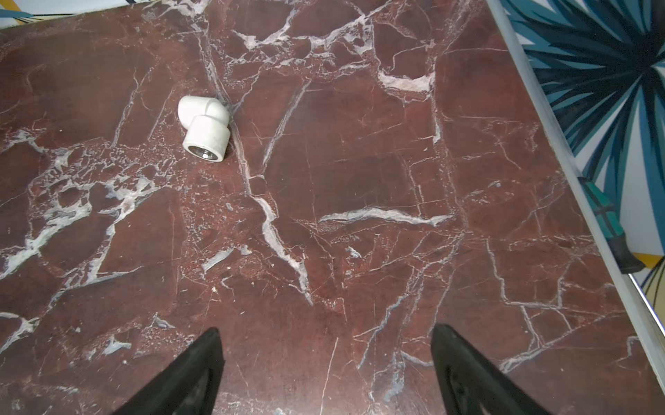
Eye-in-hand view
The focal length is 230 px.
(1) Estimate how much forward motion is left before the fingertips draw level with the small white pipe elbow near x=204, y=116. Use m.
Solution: about 0.180 m
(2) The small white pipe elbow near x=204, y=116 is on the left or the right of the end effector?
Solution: left
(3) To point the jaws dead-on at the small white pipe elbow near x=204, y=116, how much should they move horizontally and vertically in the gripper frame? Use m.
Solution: 0.124 m to the left / 0.058 m up
